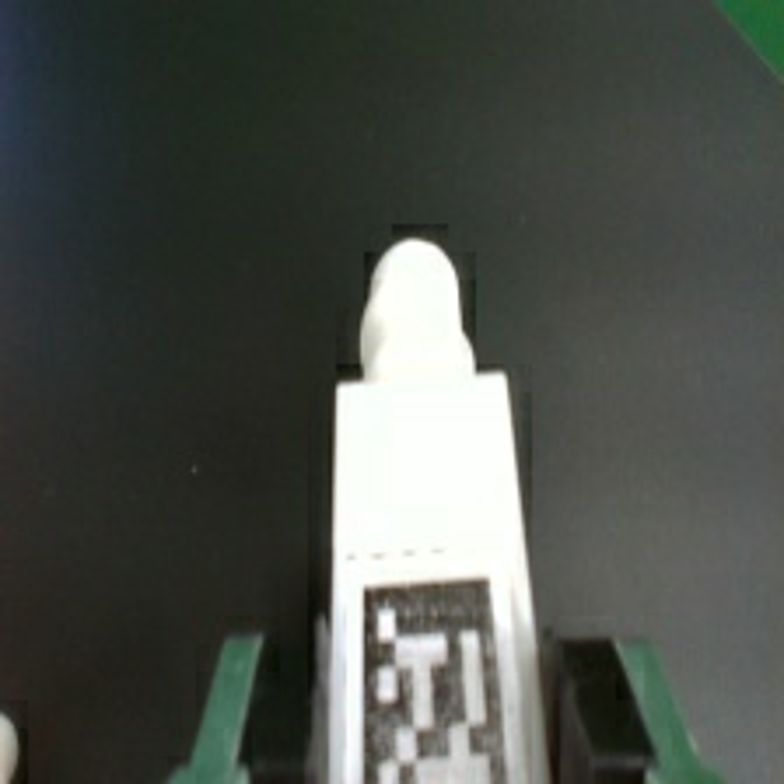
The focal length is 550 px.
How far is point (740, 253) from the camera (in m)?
0.148
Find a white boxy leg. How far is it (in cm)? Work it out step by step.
Location: (428, 526)
Opposite edges: (334, 510), (519, 510)
Apparent size = 519 - 334 = 185 px
True size ~ 2.5 cm
Distance = focal length * true size / apparent size = 550 * 2.5 / 185 = 7.4 cm
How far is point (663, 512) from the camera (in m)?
0.121
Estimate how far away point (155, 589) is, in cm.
11.7
